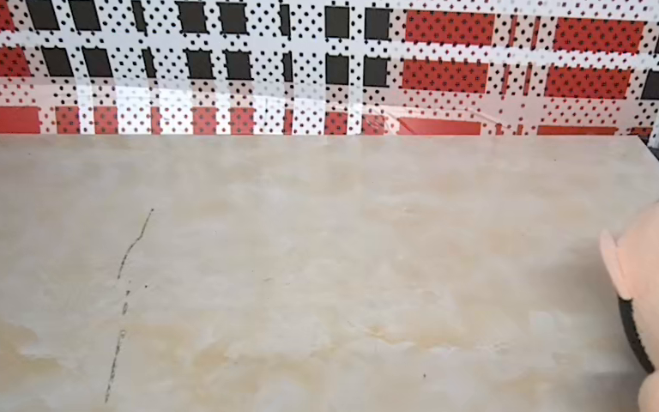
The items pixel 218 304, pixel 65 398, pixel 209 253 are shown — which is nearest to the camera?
pixel 65 398

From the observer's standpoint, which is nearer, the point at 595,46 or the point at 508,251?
the point at 508,251

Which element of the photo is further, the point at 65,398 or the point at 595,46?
the point at 595,46

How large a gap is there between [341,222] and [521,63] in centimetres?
21.6

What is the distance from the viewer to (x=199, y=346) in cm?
27.9

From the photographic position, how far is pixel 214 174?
0.423 metres

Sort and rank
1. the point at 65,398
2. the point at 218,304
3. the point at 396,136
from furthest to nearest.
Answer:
the point at 396,136
the point at 218,304
the point at 65,398

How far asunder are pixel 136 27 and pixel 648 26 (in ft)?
1.304

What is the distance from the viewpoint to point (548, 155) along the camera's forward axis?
1.451 feet

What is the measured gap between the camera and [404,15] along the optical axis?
1.529 ft

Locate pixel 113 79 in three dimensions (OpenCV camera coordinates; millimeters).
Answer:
(-171, -90, 494)

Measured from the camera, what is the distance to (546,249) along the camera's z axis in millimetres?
341

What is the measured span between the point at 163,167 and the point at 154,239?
0.089 metres

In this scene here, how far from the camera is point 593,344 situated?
273 millimetres

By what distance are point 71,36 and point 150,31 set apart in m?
0.061

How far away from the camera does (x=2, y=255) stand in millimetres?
343

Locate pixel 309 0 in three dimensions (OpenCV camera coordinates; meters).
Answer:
(-0.013, -0.141, 0.464)

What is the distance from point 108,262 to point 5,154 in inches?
6.65

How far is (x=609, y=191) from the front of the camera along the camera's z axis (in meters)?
0.397

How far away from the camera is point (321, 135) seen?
1.627 ft

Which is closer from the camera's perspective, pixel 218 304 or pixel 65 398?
pixel 65 398

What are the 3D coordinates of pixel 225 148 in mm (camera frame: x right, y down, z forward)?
(-78, -38, 458)

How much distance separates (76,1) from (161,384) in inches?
12.55
